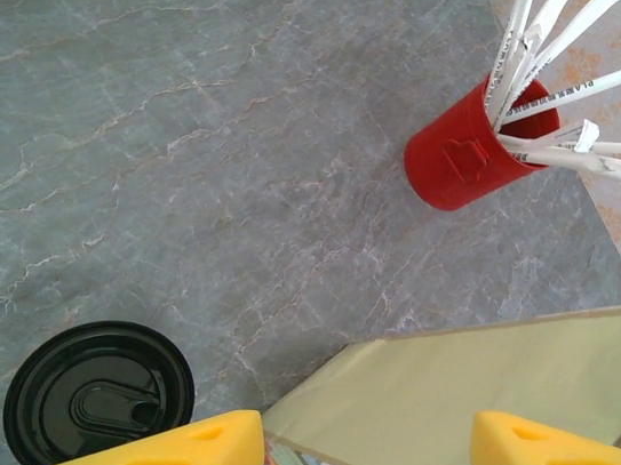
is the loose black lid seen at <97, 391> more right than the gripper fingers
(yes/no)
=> no
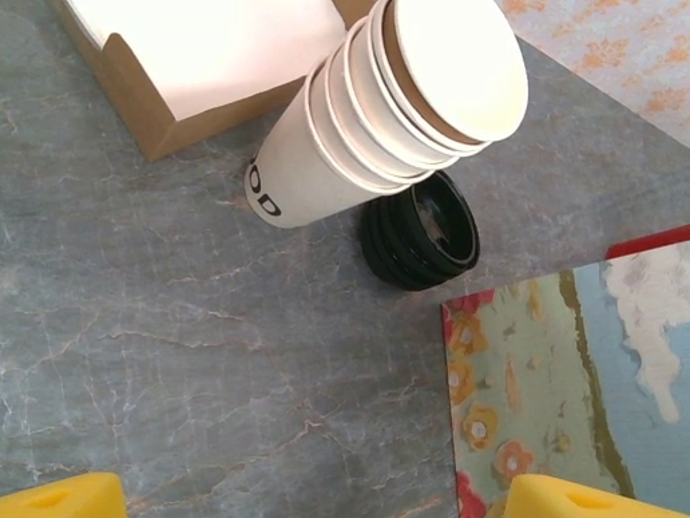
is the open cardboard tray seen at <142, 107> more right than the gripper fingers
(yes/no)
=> no
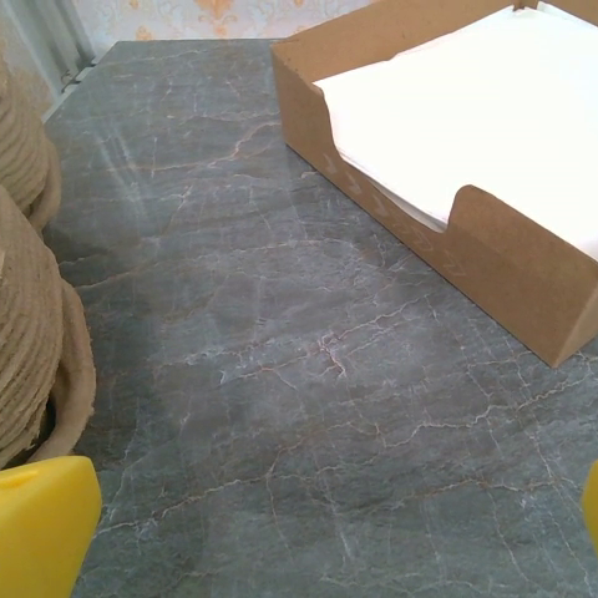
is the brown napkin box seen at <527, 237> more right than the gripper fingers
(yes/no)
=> yes
